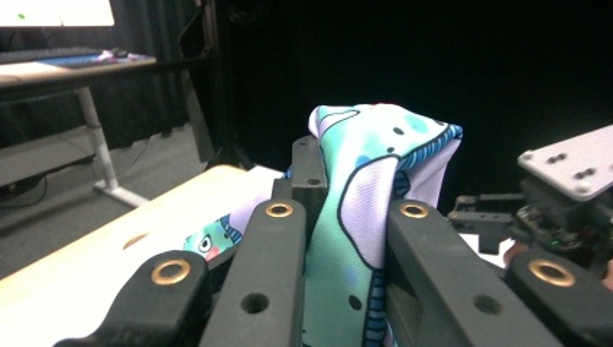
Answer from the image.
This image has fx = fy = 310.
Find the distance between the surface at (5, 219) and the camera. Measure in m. I'd say 1.48 m.
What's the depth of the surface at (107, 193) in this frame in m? I'd say 1.66 m.
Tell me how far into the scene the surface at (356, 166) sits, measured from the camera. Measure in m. 0.09 m or so.
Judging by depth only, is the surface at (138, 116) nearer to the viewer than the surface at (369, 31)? no
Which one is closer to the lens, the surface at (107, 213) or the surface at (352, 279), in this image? Should be the surface at (352, 279).
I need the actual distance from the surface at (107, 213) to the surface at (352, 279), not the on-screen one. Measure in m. The distance is about 1.78 m.
